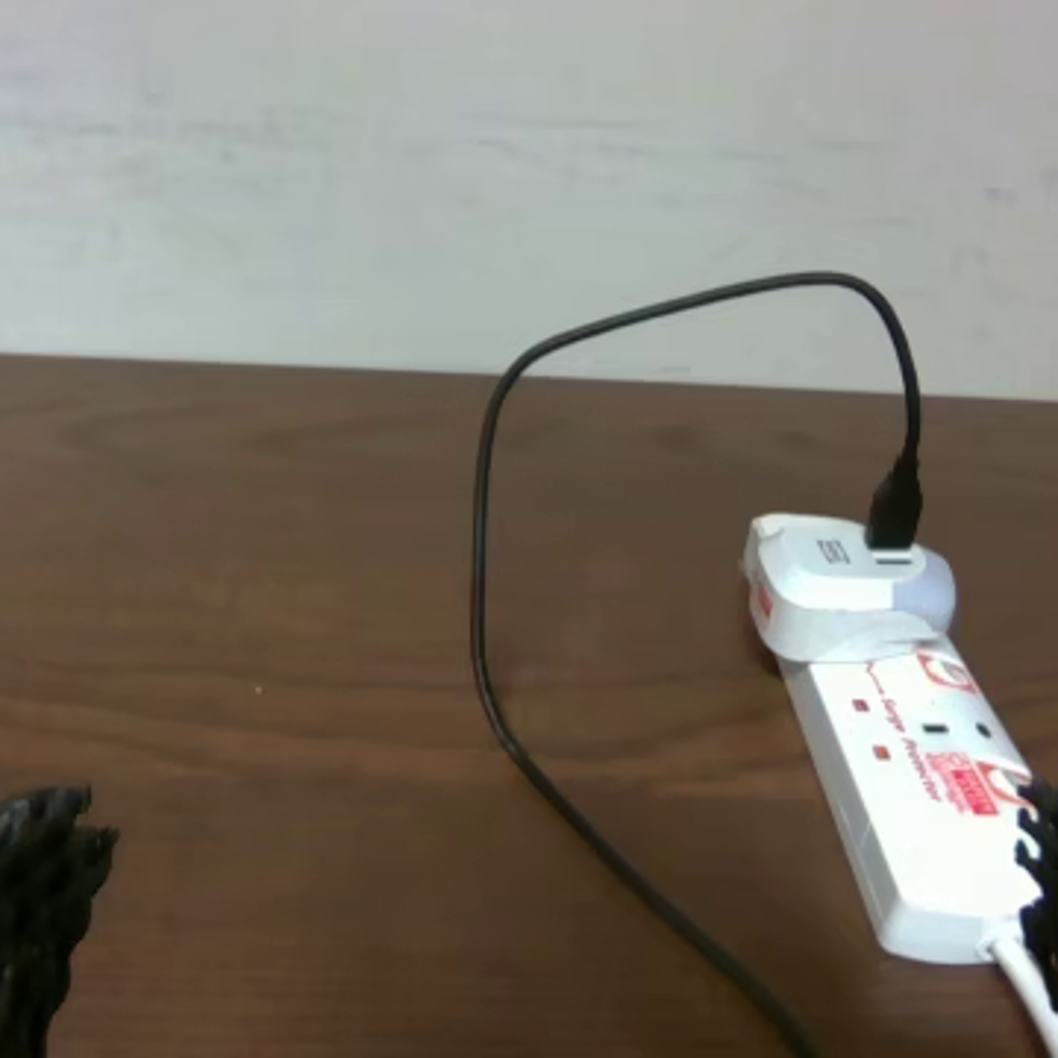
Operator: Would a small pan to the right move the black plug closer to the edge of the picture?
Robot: no
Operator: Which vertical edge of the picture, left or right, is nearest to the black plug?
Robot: right
